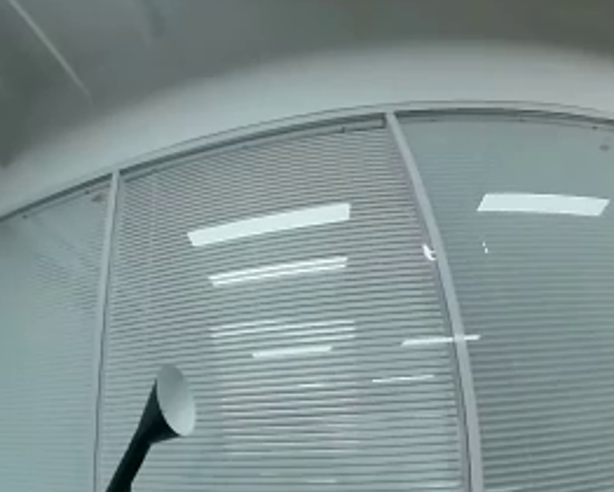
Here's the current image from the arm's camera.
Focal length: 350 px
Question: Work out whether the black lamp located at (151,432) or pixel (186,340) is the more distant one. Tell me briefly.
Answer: Pixel (186,340).

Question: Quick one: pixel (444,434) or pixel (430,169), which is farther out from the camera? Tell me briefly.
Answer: Probably pixel (430,169).

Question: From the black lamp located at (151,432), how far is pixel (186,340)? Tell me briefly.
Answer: Straight line: 43.3 cm.

